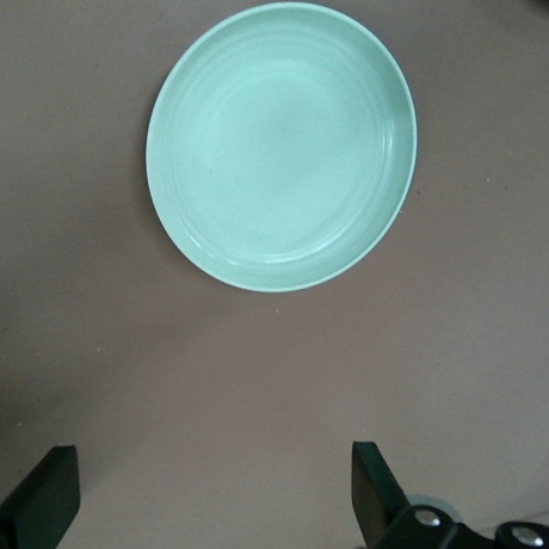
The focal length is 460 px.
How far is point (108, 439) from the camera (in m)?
0.41
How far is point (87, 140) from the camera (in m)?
0.31
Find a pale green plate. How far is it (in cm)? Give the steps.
Position in the image: (282, 149)
Edges: (147, 146), (415, 146)
Apparent size = 415 - 147 = 268 px
Actual size ≈ 19.6 cm
Depth = focal length · actual size / apparent size = 460 · 19.6 / 268 = 33.6 cm
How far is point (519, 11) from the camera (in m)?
0.35
